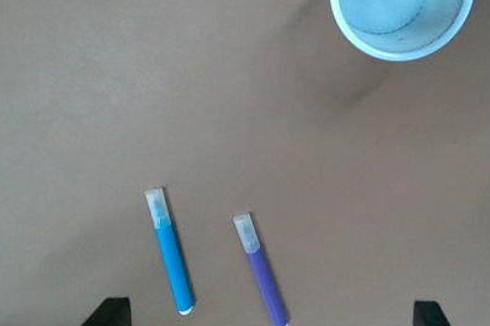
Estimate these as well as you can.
If the blue marker @ (170, 252) drifted to the right in the image and the purple marker @ (259, 271) didn't move, would the two get closer horizontally? Answer: yes
For someone opposite the camera, to bring the blue marker @ (170, 252) closer to the purple marker @ (259, 271), should I say move it to your right or left? Answer: left
